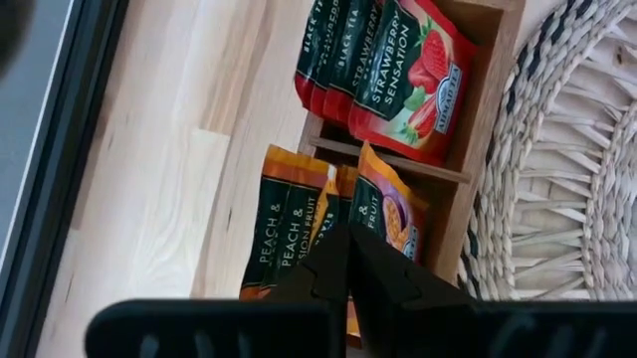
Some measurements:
Question: Distance to the spot at (42, 27) exceeds distance to the spot at (410, 129) by how much, in cm? Round it. Number only.
Answer: 8

Question: Of the two, the spot at (465, 130) and the spot at (195, 210), which one is farther back?
Answer: spot at (195, 210)

Question: Of the two, the spot at (355, 139) and the spot at (146, 276), which is closest to the camera?
Answer: spot at (355, 139)

Question: Let me know the depth of the spot at (591, 250). Report lengths in cm. Round it. Number only.
Answer: 17

